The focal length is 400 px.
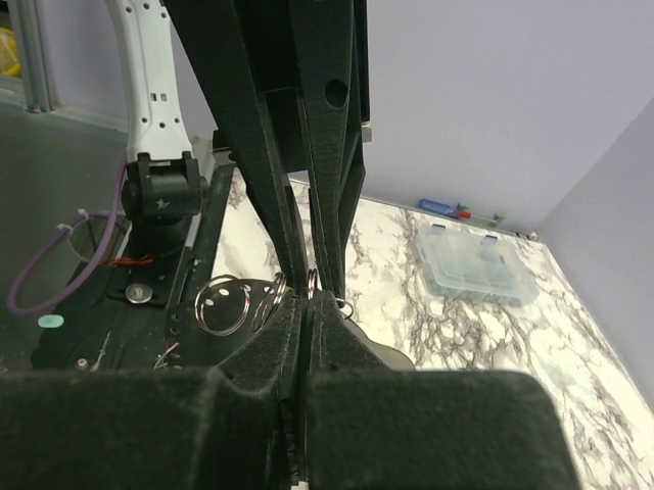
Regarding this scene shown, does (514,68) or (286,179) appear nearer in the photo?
(286,179)

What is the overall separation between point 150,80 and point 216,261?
0.246 metres

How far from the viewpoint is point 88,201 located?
559 mm

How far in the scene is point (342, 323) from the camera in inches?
4.21

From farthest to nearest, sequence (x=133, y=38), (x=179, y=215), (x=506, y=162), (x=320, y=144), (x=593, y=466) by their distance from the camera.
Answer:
(x=506, y=162) → (x=593, y=466) → (x=179, y=215) → (x=133, y=38) → (x=320, y=144)

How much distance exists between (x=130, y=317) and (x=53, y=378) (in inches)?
18.93

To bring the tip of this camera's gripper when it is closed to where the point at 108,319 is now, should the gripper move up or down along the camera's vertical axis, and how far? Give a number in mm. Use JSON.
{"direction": "down", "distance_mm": 61}

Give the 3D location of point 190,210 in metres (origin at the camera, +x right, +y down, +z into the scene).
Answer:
(-0.164, -0.044, 0.471)

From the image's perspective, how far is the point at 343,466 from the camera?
0.028 meters

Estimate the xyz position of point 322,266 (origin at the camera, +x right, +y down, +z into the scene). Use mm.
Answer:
(-3, 7, 151)

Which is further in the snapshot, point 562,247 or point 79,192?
point 562,247

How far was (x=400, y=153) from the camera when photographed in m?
0.796

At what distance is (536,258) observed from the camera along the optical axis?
848 millimetres

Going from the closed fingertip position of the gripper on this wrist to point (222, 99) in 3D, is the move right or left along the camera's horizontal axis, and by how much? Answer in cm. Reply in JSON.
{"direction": "left", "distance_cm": 3.1}

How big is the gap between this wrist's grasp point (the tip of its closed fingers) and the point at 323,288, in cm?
0.6

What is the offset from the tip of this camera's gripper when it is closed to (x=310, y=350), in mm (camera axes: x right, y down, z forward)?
(1, 3, -61)

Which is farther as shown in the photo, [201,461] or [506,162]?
[506,162]

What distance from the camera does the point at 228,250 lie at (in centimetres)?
58.4

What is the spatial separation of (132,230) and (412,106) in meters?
0.517

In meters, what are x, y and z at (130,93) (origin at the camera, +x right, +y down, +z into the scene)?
(-0.212, -0.164, 0.420)

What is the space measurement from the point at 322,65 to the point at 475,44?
644 millimetres

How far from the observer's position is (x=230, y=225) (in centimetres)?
62.4

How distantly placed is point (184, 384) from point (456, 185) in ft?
2.899

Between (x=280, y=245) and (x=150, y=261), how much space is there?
1.392 feet

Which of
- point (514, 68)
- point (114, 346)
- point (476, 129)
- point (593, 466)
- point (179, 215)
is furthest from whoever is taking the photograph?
point (476, 129)

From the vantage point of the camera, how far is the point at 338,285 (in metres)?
0.154

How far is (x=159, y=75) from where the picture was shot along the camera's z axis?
0.426m
